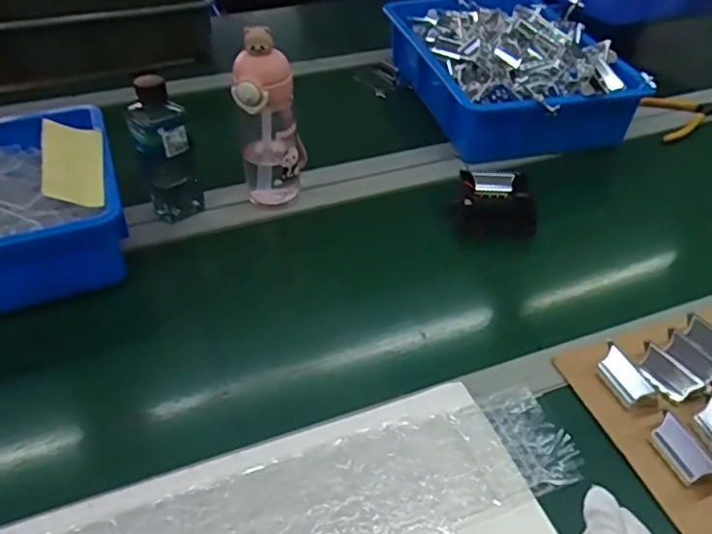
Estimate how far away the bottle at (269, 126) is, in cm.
66.9
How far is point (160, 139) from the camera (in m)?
0.641
